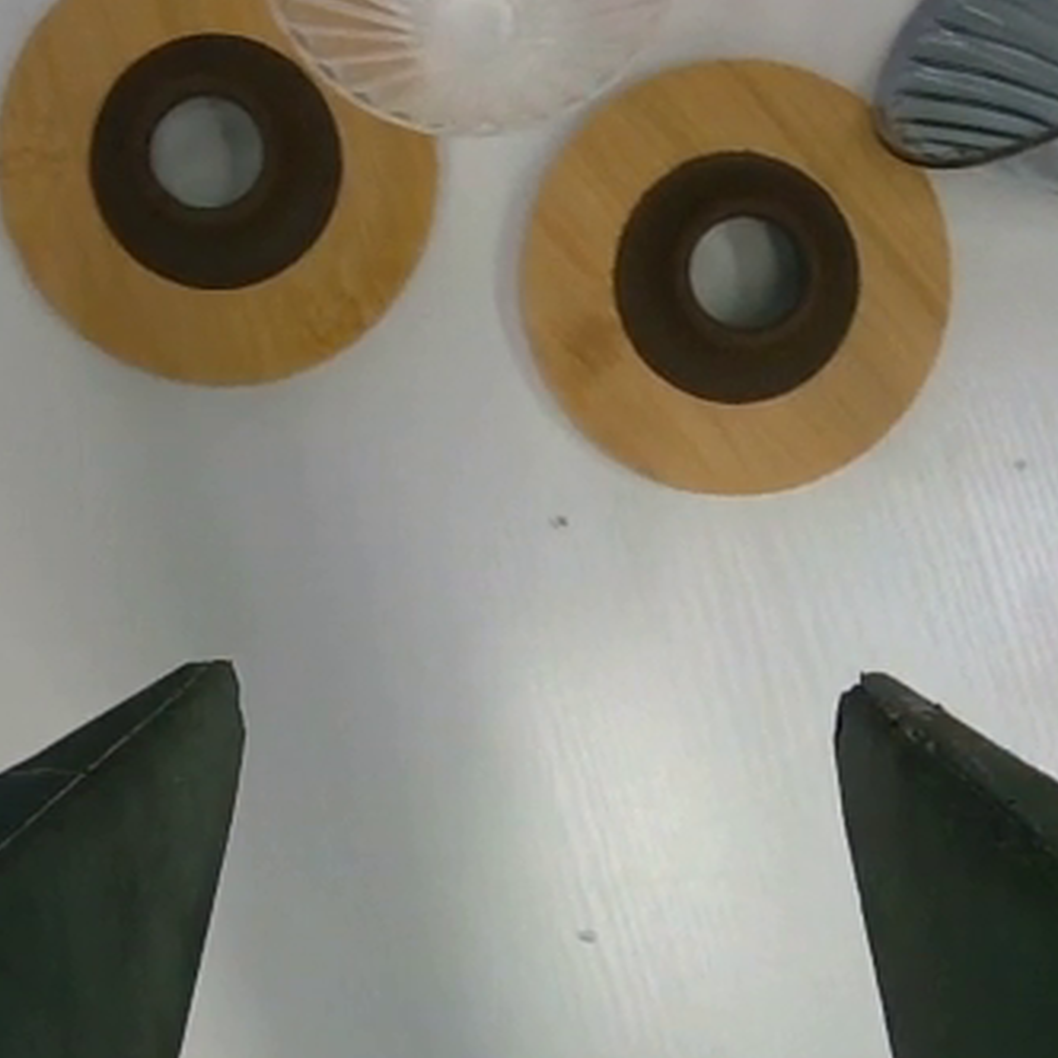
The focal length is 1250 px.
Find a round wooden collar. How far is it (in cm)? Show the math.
Position in the image: (240, 291)
Opposite edges: (45, 13), (350, 339)
Apparent span = sqrt((350 - 45)**2 + (339 - 13)**2) = 446 px
Actual span ~ 12.0 cm
Distance = focal length * actual span / apparent span = 1250 * 12.0 / 446 = 33.6 cm
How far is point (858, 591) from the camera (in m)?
0.362
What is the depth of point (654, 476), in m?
0.350
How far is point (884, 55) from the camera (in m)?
0.353
